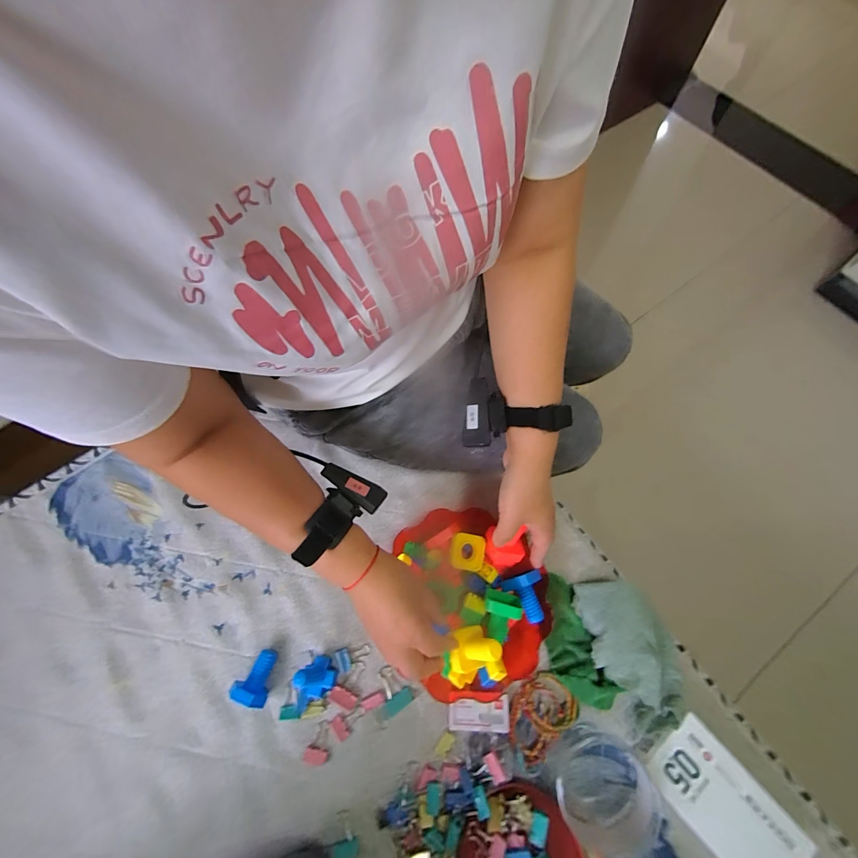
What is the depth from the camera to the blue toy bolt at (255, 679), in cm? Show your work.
Edge pixels: (266, 648), (251, 708)
True span across the view ≈ 7.6 cm
Span in the image = √((266 − 251)² + (708 − 648)²) = 62 px
Focal length ≈ 370 px
Depth = focal length × true span / span in the image = 370 × 7.6 / 62 = 45.4 cm
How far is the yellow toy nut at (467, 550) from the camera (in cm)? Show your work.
Edge pixels: (467, 533), (467, 571)
True span across the view ≈ 4.8 cm
Span in the image = 571 − 533 = 38 px
Depth = focal length × true span / span in the image = 370 × 4.8 / 38 = 46.7 cm
